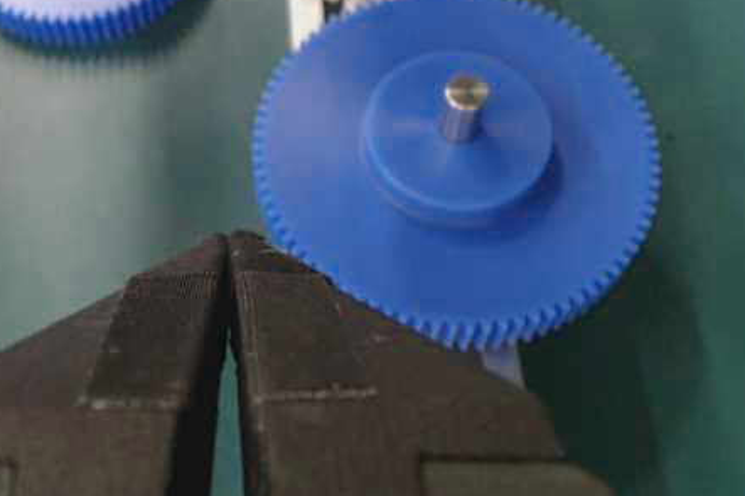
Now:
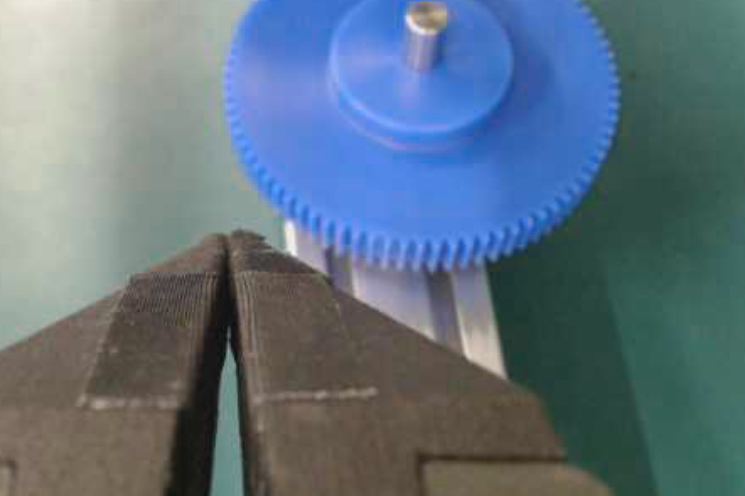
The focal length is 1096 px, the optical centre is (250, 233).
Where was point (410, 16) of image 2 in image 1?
[449, 89]
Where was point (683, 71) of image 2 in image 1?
[722, 137]
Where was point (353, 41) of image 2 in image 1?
[388, 109]
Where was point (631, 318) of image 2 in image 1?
[662, 397]
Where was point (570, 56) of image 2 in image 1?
[611, 131]
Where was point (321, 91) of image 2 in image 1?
[353, 159]
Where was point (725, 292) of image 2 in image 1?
out of view
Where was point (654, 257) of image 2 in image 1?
[687, 334]
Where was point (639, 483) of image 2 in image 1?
out of view
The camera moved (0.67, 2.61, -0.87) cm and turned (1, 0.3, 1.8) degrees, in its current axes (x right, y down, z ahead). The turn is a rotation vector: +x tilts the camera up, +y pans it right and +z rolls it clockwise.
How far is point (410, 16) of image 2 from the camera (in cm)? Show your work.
In image 1: (449, 89)
Lens distortion: small
With the camera's turn undone = (449, 89) rotated by (-1, -0.3, -1.8) degrees = (438, 102)
Parallax in y = 102 - 16 = 86 px
Pixels from centre = 102 - 233 = -131 px
Depth = (focal length * move down - pixels from centre * move ahead) / parallax = (1096 * 2.61 - (-131) * (-0.87)) / 86 = (2860.56 - 113.97) / 86 = 2746.59 / 86 = 31.9 cm
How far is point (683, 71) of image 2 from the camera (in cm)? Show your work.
In image 1: (722, 137)
Lens distortion: small
With the camera's turn undone = (722, 137) rotated by (-1, -0.3, -1.8) degrees = (712, 142)
Parallax in y = 142 - 71 = 71 px
Pixels from centre = 142 - 233 = -91 px
Depth = (focal length * move down - pixels from centre * move ahead) / parallax = (1096 * 2.61 - (-91) * (-0.87)) / 71 = (2860.56 - 79.17) / 71 = 2781.39 / 71 = 39.2 cm
